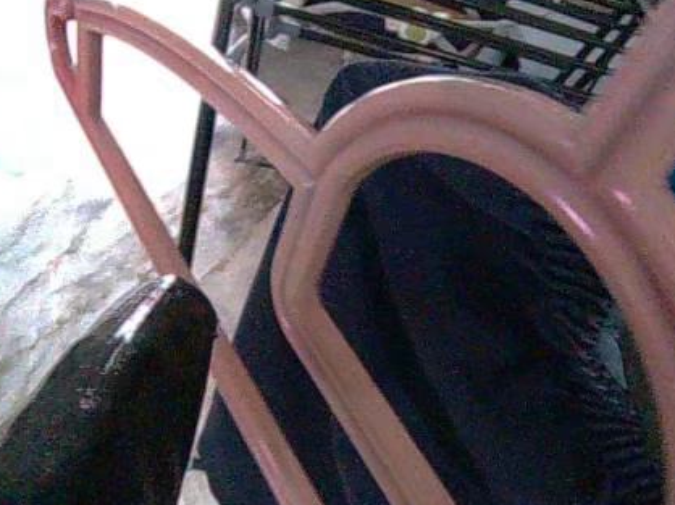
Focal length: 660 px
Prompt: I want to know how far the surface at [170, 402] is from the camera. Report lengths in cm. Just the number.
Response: 8.3

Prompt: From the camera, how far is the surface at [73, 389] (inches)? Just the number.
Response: 2.7

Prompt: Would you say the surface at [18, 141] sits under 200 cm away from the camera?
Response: yep

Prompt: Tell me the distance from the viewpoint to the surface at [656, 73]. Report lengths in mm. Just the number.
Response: 74

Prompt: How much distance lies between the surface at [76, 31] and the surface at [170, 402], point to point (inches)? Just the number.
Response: 6.2

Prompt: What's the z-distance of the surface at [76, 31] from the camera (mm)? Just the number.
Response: 203

